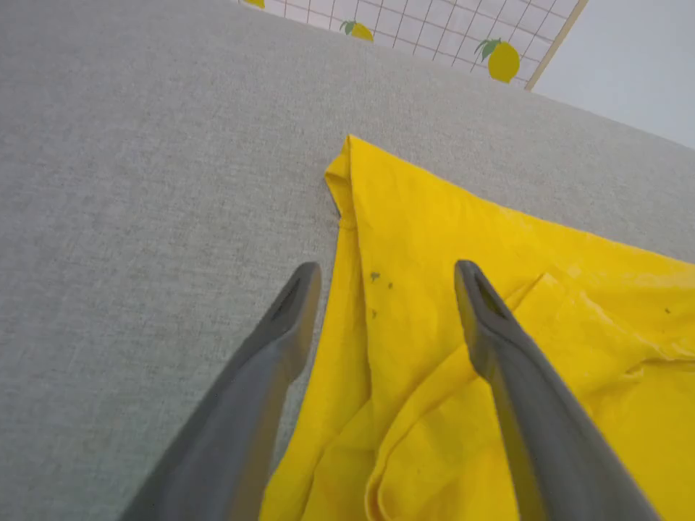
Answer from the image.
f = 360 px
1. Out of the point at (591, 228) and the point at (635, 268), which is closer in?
point at (635, 268)
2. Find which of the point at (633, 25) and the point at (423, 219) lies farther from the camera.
point at (633, 25)
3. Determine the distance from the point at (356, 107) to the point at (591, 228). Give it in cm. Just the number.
18.9
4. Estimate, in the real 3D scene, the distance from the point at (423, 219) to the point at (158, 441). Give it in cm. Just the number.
13.8
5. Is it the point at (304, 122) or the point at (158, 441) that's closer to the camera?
point at (158, 441)
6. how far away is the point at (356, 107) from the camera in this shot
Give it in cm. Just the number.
25.7
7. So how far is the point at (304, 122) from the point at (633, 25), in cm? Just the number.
113.2
